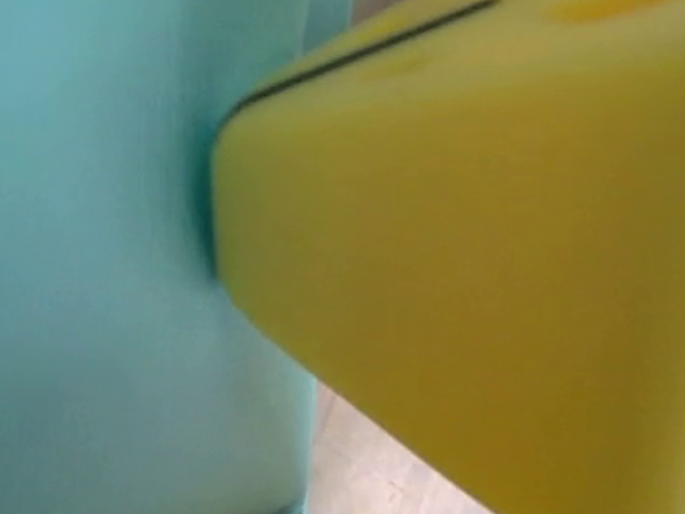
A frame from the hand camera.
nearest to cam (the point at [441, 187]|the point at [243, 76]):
The point at [441, 187].
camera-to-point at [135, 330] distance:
6.5 cm.
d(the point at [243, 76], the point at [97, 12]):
1.5 cm.
